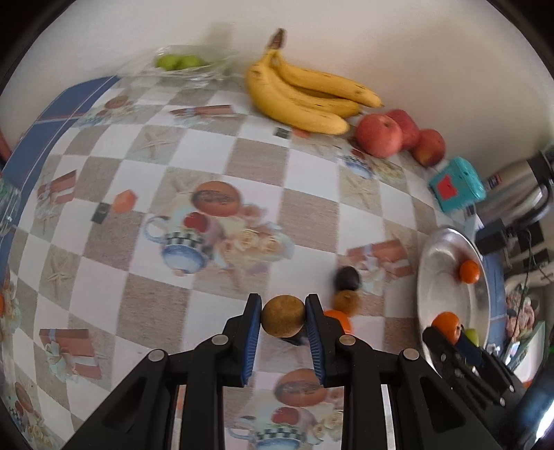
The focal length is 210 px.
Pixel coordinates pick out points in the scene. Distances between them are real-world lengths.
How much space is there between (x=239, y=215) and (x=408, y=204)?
0.244m

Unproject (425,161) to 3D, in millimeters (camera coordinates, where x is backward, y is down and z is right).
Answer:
(-320, -159, 281)

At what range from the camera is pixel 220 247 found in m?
0.191

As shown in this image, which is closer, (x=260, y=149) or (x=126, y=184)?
(x=126, y=184)

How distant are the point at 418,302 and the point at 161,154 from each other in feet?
1.083

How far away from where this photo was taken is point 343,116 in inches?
10.94

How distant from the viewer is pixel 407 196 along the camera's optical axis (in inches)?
11.05

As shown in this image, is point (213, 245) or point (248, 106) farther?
point (248, 106)

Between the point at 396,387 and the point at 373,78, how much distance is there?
44.0cm

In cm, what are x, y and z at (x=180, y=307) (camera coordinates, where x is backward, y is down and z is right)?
(-16.4, 5.5, -8.7)

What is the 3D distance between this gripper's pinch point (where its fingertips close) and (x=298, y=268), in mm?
74

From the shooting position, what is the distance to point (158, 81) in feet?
0.845

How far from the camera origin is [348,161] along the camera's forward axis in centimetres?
26.8

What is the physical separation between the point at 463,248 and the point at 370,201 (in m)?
0.200

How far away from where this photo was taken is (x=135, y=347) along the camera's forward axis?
13.9 centimetres

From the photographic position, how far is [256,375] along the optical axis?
15.9 cm

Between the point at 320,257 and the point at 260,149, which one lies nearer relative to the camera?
the point at 320,257

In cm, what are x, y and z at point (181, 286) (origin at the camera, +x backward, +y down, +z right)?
(-17.0, 3.8, -8.7)

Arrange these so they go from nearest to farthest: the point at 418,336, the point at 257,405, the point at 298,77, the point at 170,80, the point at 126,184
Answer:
the point at 257,405 < the point at 126,184 < the point at 418,336 < the point at 298,77 < the point at 170,80

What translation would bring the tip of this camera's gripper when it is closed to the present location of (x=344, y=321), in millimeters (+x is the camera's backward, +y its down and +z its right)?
(-34, 30, 54)

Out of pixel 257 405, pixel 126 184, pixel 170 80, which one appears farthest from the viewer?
pixel 170 80

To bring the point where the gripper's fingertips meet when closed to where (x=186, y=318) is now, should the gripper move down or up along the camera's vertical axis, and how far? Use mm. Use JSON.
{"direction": "down", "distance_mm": 29}

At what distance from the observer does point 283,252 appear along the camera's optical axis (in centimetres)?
20.4

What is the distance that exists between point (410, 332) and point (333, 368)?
205 mm

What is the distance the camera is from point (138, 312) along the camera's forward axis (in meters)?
0.151

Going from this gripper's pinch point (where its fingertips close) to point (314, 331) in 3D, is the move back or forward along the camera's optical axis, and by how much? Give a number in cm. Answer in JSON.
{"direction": "back", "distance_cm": 3.6}

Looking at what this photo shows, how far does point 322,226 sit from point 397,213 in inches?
4.92
